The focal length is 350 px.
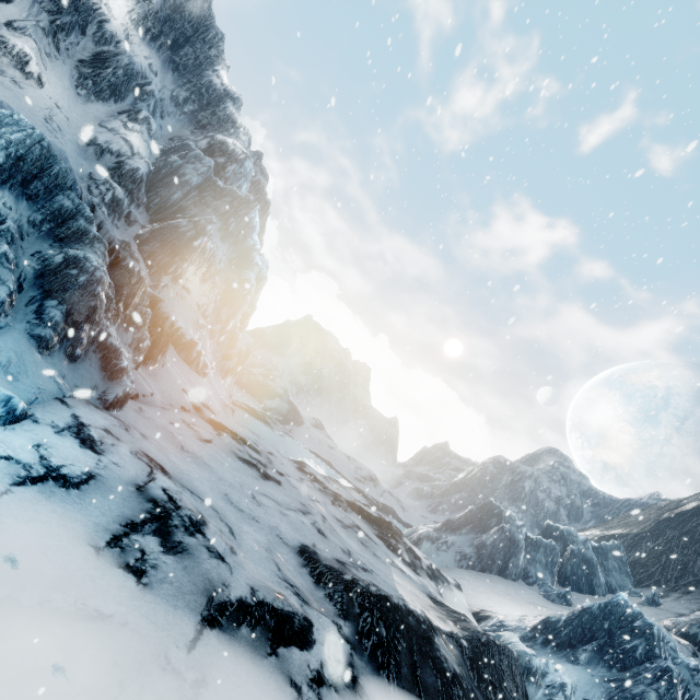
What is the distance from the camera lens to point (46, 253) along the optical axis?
30.9 feet

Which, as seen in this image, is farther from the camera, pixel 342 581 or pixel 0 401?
pixel 342 581

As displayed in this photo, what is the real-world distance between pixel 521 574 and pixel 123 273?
112 ft

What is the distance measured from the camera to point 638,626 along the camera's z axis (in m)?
17.5

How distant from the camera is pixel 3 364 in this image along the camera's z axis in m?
7.30

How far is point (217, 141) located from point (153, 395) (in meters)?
25.6

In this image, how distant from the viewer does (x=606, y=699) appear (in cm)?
1452

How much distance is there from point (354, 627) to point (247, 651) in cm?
366

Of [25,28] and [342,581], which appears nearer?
[342,581]

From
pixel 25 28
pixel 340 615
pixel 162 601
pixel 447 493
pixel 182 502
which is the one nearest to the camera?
pixel 162 601

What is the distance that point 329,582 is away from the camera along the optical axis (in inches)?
378

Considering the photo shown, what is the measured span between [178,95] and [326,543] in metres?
36.6

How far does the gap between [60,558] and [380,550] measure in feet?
51.9

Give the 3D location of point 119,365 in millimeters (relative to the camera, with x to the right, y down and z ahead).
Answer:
(-7071, 487, 10750)

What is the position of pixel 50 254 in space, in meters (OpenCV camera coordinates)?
(-8.11, -2.59, 9.48)

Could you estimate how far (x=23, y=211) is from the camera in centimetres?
938

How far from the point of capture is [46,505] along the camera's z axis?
5469 millimetres

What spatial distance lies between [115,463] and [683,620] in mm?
31010

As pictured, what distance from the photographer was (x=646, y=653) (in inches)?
643

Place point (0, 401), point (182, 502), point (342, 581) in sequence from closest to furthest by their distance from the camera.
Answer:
point (0, 401), point (182, 502), point (342, 581)

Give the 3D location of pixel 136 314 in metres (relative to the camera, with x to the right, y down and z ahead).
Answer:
(-8.28, -1.38, 13.55)

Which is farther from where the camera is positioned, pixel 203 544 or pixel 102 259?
pixel 102 259

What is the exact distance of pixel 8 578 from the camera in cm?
418
